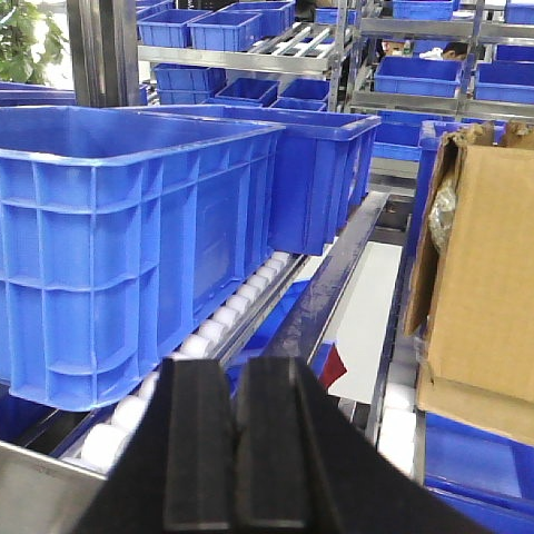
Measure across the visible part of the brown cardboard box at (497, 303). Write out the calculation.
Real size ≈ 19.2 cm
Edges: (497, 147), (497, 429)
Size in pixels = 429 - 147 = 282 px
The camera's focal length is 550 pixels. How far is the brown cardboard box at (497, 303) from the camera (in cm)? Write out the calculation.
Distance = focal length × real size / size in pixels = 550 × 19.2 / 282 = 37.4 cm
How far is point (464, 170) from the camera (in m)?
0.35
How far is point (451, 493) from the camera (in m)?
0.82
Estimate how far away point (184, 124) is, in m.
0.70
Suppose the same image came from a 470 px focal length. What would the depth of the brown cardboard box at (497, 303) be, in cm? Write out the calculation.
Distance = focal length × real size / size in pixels = 470 × 19.2 / 282 = 32.0 cm
